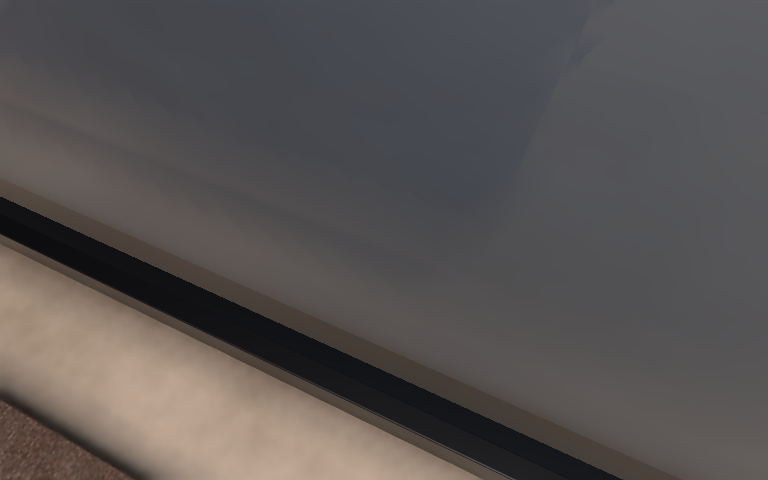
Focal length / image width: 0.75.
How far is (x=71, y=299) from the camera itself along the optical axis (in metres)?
0.66

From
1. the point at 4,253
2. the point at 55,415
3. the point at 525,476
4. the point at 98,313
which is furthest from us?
the point at 4,253

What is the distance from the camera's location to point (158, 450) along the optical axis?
56.4cm

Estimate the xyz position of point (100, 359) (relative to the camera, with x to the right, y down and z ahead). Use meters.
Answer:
(-0.303, 0.128, 0.618)

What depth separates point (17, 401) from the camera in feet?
1.96

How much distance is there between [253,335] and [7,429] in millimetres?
249

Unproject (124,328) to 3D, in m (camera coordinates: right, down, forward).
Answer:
(-0.286, 0.097, 0.636)

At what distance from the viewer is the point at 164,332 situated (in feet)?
2.07

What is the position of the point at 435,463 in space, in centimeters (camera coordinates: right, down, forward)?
(4.8, 21.0, 54.2)

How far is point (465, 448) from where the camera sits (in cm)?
50.0

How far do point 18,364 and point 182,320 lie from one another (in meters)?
0.20

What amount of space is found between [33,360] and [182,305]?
18.5 centimetres

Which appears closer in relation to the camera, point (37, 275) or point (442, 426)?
point (442, 426)

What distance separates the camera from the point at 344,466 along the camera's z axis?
545 millimetres

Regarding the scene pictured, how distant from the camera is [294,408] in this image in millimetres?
578

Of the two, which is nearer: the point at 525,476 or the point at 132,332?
the point at 525,476

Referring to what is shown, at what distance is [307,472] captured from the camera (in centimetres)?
54.5

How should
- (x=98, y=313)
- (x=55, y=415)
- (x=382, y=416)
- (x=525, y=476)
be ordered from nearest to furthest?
(x=525, y=476) < (x=382, y=416) < (x=55, y=415) < (x=98, y=313)

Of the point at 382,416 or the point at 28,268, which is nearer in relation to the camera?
the point at 382,416

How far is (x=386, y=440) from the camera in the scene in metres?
0.56

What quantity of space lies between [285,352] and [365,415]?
0.10m

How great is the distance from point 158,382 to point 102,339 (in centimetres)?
8.8

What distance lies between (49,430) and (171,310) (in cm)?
15.5
